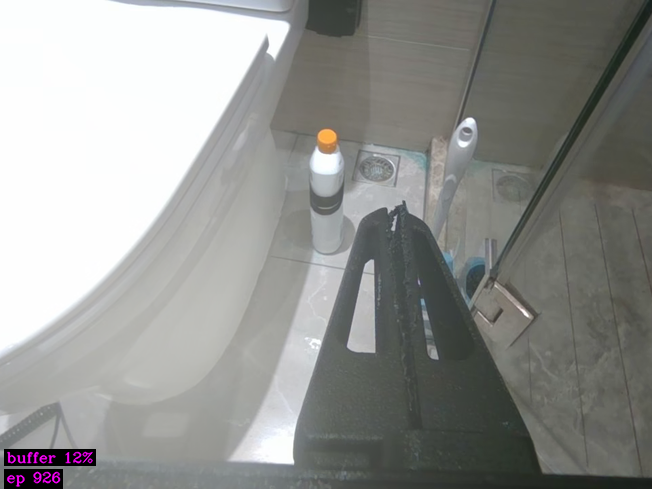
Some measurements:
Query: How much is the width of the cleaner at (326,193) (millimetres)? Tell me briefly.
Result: Somewhere near 59 mm.
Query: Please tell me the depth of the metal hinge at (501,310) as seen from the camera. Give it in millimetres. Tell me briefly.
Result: 503 mm, roughly.
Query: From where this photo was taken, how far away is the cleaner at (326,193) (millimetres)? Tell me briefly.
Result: About 744 mm from the camera.
